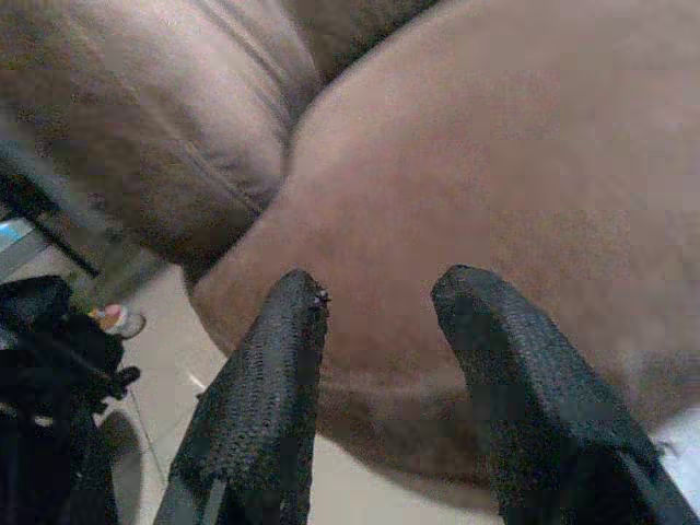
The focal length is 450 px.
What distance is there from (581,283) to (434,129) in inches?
6.94

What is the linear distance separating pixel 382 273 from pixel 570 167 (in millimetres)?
132

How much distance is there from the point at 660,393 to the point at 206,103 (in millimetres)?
348

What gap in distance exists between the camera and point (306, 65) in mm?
524

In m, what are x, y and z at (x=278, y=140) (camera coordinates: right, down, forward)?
(-0.071, -0.116, 0.424)

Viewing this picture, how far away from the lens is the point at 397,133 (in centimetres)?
37.1

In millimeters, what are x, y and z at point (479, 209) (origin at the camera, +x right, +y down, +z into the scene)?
(80, -32, 276)

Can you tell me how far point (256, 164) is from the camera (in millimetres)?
377

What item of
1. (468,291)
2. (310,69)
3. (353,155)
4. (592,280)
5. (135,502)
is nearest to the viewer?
(468,291)

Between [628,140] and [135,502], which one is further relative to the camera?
[135,502]

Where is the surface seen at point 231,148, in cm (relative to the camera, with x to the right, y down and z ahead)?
(-9.7, -9.1, 35.4)

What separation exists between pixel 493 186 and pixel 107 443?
0.875 m

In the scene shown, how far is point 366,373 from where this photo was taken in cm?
27.1

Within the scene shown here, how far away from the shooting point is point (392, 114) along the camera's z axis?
0.402 m

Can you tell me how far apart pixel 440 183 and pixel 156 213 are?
213 mm

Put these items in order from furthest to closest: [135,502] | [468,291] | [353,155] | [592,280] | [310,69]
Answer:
[135,502] → [310,69] → [353,155] → [592,280] → [468,291]

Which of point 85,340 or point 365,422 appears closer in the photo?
point 365,422

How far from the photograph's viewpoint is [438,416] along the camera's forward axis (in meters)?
0.265

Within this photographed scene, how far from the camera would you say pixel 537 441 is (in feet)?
0.201

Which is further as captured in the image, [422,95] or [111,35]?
[422,95]

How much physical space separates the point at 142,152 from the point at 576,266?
11.45 inches

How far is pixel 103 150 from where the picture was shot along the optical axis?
301 mm

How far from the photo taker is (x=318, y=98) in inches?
21.11
